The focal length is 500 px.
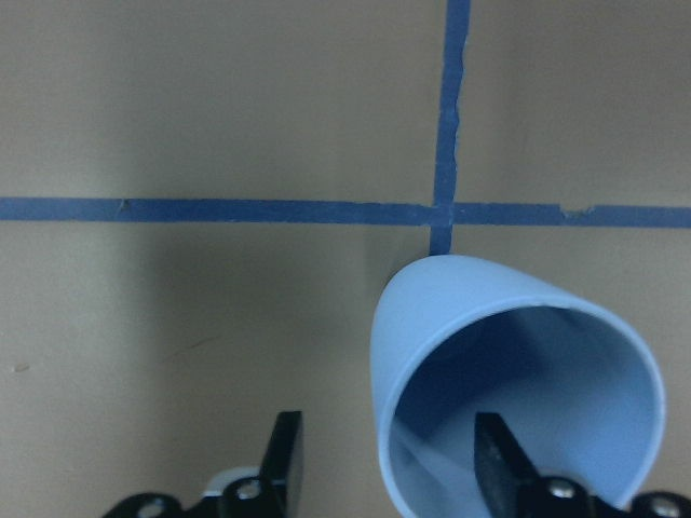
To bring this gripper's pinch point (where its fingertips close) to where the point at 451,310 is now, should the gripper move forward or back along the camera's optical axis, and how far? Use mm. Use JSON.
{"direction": "back", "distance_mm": 26}

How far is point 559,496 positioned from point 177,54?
0.658 feet

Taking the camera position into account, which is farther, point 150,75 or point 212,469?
point 212,469

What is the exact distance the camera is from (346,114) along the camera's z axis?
212 mm

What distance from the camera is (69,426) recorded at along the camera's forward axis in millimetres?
236

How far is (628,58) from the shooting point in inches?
8.45

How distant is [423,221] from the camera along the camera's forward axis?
0.738ft

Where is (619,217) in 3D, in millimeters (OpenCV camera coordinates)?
(125, -20, 230)

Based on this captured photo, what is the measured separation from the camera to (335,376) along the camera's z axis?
0.784 ft

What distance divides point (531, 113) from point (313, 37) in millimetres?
99

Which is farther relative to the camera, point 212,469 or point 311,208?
point 212,469

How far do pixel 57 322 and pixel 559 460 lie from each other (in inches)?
8.35

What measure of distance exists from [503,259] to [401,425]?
95mm

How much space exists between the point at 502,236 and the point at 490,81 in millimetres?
68

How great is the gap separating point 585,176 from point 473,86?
0.215ft

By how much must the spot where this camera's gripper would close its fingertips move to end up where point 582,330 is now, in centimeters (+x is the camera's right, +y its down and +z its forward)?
(7.0, -3.3, 1.5)

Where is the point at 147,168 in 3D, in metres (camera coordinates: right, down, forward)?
(-0.085, -0.039, 0.212)

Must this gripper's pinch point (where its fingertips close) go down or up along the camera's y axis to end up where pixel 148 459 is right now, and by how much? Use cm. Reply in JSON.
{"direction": "down", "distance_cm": 3.9}

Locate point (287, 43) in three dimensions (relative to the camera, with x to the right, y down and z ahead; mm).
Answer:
(-25, -89, 204)

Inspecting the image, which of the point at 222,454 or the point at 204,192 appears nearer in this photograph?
the point at 204,192

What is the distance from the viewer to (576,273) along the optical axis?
0.235 meters

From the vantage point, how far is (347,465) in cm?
25.0

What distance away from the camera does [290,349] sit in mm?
234

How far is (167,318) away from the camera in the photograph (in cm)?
22.7

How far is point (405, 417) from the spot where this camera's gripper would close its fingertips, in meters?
0.029
